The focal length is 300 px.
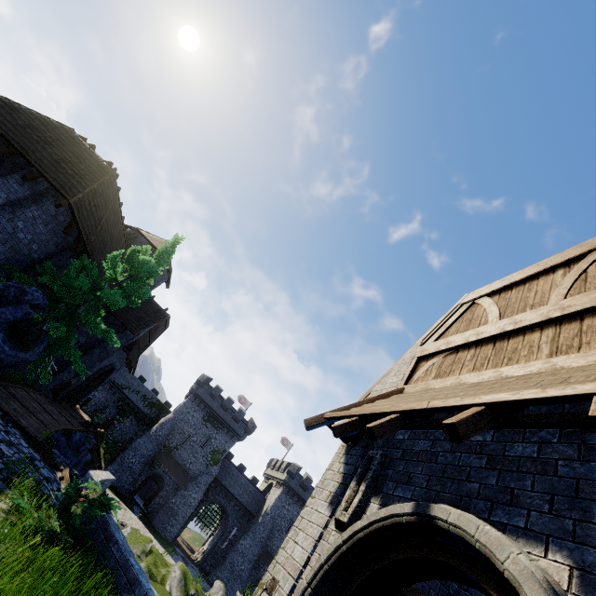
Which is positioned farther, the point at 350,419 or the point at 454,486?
the point at 350,419

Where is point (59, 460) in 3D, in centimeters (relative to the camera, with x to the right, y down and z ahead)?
(-856, 582, 1068)

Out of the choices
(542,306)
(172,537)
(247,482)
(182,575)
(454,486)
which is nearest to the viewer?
(454,486)

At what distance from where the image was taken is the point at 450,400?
3.51 meters

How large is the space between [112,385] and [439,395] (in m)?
50.3

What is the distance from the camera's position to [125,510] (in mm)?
30906

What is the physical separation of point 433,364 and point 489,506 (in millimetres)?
3284

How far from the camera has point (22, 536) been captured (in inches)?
201

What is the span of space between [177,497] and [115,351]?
29.3 meters

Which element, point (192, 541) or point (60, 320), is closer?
point (60, 320)

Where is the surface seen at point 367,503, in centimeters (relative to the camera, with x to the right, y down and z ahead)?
(104, 309, 448)

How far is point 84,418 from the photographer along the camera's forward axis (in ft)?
75.3

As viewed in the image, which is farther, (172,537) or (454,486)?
(172,537)

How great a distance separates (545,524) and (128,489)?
47.8 meters

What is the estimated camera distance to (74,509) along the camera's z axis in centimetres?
634

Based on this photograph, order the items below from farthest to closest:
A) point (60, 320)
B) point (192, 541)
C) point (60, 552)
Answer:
point (192, 541) → point (60, 320) → point (60, 552)

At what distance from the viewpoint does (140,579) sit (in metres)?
6.09

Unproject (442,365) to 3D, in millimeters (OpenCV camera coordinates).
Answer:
(2870, 1338, 5906)

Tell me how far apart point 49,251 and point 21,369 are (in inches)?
399

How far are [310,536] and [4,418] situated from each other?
10526mm

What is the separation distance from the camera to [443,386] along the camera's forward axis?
521 centimetres

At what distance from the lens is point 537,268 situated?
19.0ft

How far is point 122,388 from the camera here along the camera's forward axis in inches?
1732
